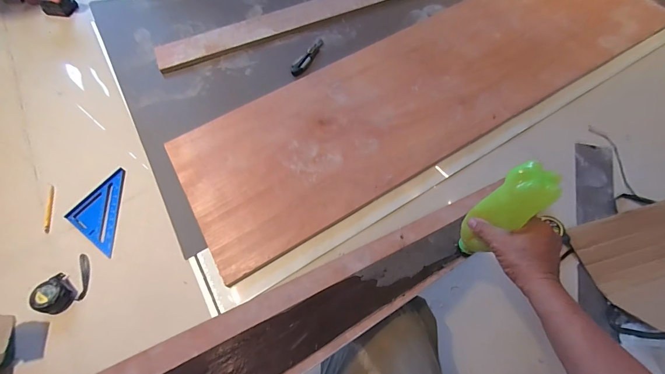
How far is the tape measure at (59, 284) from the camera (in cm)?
77.7
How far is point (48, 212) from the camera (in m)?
0.895
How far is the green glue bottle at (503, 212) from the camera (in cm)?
47.4
